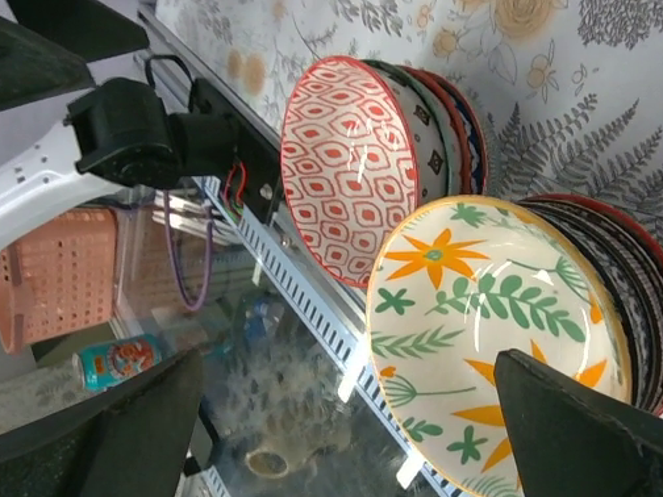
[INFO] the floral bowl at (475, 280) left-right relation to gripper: right
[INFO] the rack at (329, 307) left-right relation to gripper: left
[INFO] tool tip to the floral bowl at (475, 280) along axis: 74 millimeters
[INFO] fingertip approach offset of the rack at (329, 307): 196 millimeters
